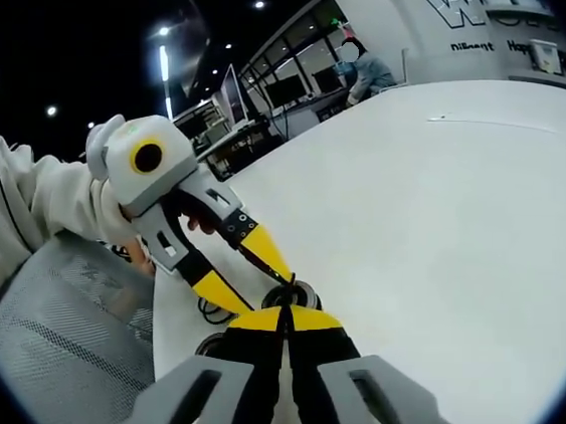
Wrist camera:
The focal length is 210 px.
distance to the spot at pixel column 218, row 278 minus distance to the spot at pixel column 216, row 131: -375.5cm.
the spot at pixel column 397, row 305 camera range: 11.1cm.
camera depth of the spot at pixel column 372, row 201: 21.3cm.
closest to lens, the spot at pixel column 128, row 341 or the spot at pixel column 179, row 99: The spot at pixel column 128, row 341.
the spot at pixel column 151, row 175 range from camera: 13.5cm.
